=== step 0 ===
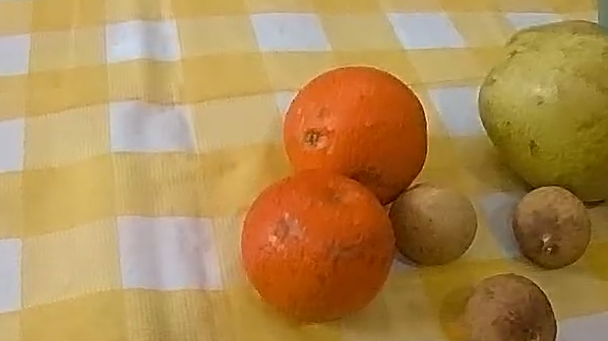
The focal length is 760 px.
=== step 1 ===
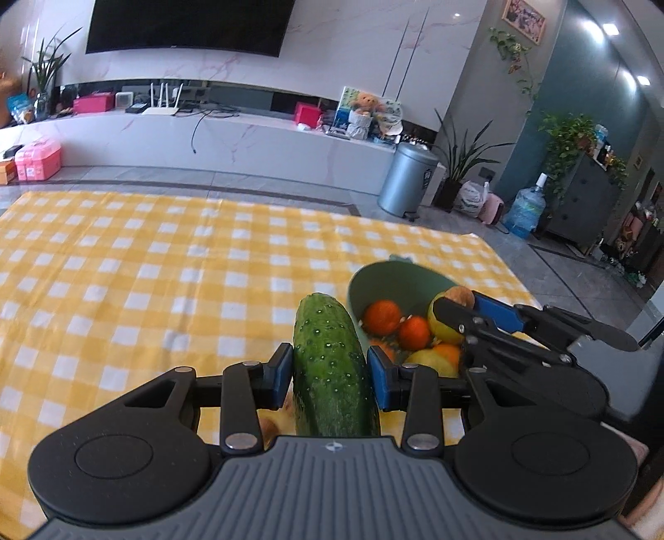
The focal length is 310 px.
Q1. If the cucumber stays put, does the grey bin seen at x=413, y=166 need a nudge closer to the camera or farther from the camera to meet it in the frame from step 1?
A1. closer

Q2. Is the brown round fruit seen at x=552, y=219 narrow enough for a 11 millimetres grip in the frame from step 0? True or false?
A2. false

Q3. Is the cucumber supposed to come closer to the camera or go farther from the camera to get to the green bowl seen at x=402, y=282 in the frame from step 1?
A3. farther

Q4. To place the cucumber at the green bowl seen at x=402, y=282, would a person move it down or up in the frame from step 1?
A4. up

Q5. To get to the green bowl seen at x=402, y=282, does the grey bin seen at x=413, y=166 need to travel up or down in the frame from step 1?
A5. down

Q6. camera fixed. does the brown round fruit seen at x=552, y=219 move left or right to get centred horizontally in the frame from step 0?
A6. left

